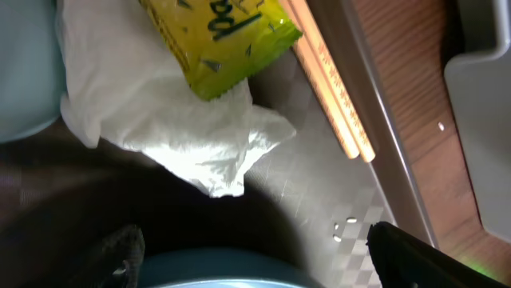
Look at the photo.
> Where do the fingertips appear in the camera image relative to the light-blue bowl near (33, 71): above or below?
below
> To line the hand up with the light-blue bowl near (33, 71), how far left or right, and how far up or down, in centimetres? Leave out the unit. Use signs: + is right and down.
-7.1, -5.7
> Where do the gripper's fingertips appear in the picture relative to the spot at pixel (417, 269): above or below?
above
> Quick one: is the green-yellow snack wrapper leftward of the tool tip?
yes
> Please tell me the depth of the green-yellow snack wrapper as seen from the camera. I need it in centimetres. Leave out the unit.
10.2
